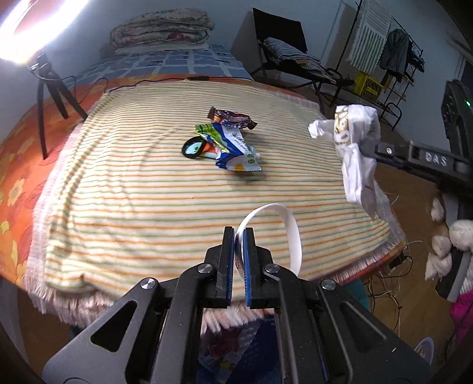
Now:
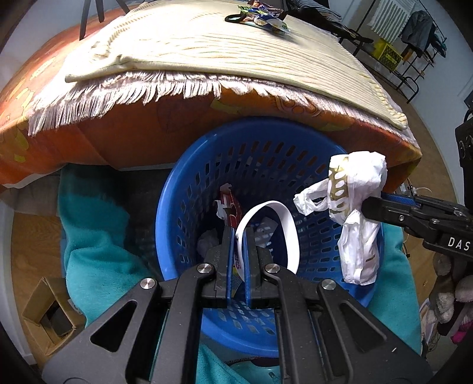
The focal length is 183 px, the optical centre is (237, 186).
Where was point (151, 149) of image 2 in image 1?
hidden
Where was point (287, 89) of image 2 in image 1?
[242, 307]
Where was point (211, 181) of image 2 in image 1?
hidden
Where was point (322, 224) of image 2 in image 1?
hidden
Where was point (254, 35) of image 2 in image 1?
[213, 193]
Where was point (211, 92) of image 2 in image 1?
hidden
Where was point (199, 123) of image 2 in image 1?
hidden
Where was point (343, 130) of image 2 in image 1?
hidden
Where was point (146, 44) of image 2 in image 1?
[99, 240]
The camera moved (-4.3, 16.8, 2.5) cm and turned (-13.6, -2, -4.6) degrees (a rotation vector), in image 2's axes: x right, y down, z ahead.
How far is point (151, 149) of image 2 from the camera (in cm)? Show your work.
In image 1: hidden, so can't triangulate
Depth ~ 19.3 cm
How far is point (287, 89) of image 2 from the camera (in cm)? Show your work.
In image 1: (242, 307)
Lens distortion: too large to triangulate
Depth ~ 14.6 cm
